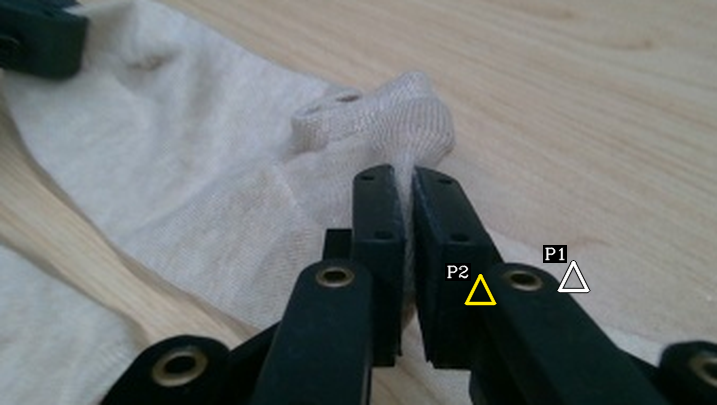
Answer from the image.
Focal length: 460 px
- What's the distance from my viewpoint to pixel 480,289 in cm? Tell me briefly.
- Close to 7.2 centimetres.
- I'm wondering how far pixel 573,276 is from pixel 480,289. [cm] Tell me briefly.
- It comes to 7.2 centimetres.
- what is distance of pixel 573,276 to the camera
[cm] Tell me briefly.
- Around 13.0 centimetres.
